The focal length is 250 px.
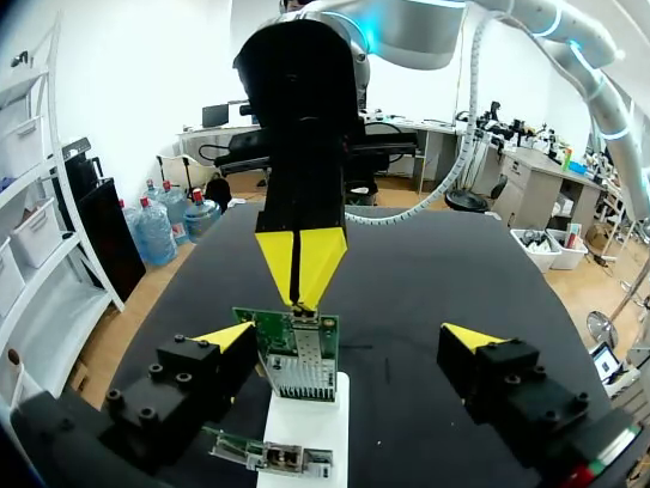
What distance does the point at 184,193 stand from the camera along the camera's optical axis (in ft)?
5.719

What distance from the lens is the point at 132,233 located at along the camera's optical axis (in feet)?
4.536

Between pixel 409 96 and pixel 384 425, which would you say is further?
pixel 409 96

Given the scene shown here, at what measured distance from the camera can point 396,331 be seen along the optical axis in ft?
0.989

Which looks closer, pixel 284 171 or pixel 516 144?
pixel 284 171

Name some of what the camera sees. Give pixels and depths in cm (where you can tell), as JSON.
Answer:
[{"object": "metal port", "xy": [269, 456]}, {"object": "end board", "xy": [301, 353], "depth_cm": 16.2}, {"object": "rack", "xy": [305, 422], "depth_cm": 20.3}]

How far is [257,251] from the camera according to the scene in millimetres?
446

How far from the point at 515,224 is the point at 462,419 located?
1839 mm

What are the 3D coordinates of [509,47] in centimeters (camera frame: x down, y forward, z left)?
(-225.8, 159.6, -204.7)

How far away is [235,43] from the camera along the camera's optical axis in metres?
2.105

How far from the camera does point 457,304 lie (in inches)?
12.99

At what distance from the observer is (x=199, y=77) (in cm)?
219.7

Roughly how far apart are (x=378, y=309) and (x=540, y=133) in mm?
2929

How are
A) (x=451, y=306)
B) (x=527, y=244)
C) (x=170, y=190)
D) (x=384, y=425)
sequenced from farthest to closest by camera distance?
(x=170, y=190) > (x=527, y=244) > (x=451, y=306) > (x=384, y=425)

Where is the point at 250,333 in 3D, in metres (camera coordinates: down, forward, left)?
(0.039, 0.103, 0.033)

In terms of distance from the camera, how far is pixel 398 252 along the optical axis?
0.437m

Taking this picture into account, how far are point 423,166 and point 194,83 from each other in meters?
2.732

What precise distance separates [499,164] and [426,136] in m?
0.826
